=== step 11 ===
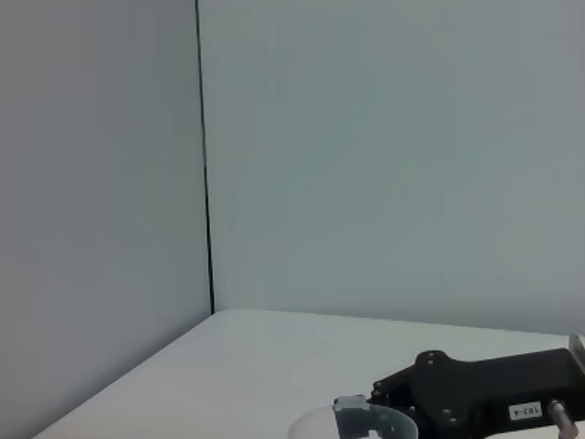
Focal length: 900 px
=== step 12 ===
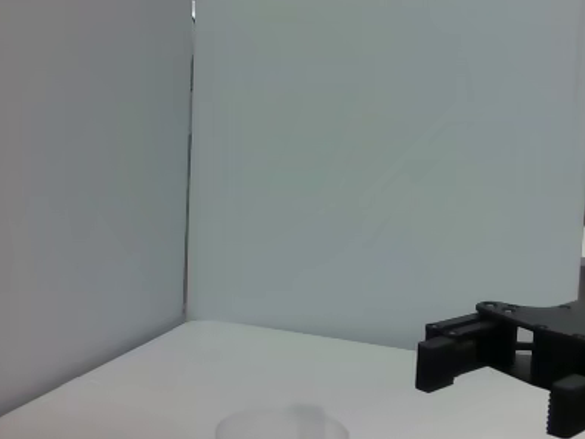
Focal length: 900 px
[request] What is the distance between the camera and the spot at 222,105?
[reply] 93.3 cm
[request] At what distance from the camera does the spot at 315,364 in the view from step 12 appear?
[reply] 84.3 cm
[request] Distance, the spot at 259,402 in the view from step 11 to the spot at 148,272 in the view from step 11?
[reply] 18.6 cm
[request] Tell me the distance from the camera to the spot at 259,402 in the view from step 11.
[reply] 73.0 cm
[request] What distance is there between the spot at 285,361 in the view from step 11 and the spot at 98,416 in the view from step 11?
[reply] 18.3 cm
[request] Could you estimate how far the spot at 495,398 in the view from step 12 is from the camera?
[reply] 77.5 cm
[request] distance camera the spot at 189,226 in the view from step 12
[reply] 96.6 cm
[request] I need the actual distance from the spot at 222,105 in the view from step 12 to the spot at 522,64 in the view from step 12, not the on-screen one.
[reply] 30.1 cm
